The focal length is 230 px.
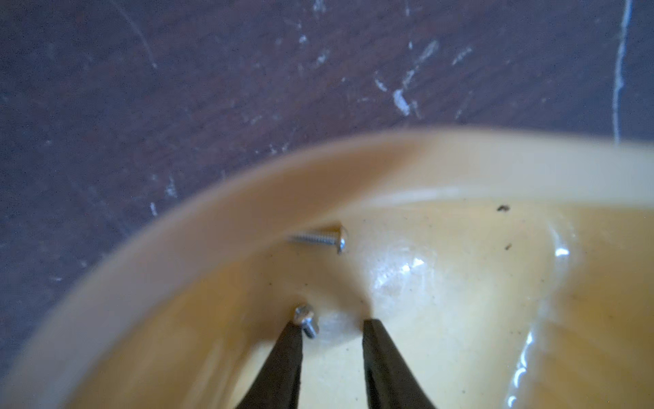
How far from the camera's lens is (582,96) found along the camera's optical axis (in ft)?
0.29

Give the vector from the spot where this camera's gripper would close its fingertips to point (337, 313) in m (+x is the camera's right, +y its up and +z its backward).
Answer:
(0.004, 0.006, -0.003)

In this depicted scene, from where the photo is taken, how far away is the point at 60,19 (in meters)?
0.07

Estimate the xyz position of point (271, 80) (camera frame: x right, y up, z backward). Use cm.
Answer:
(-1.9, 3.7, -7.5)

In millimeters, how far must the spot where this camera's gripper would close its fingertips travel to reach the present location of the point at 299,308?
15

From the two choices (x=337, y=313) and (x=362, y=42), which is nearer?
(x=362, y=42)

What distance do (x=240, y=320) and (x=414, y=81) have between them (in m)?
0.11

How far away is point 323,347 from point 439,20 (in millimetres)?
126

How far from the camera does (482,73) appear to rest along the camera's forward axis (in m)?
0.08

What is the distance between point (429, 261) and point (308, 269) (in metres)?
0.05

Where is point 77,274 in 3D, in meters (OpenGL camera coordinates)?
(-0.093, -0.025, -0.084)

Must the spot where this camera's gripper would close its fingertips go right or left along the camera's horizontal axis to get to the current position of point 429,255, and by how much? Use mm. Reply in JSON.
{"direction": "right", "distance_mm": 42}

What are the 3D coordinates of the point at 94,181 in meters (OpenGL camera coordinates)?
(-0.079, 0.007, -0.077)

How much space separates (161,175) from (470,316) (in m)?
0.14

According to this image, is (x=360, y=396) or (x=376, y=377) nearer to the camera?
(x=376, y=377)

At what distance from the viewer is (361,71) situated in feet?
0.25

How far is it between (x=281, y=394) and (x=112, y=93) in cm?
9.7

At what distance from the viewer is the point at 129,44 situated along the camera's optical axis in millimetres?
69

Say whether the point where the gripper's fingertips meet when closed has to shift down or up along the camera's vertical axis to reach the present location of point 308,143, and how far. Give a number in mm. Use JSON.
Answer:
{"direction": "up", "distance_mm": 70}

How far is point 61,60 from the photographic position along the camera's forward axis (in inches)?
2.69

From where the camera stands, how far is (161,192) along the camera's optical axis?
80 millimetres

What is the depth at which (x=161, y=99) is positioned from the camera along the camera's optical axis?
0.241ft

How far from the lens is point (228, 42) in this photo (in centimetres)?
7.1
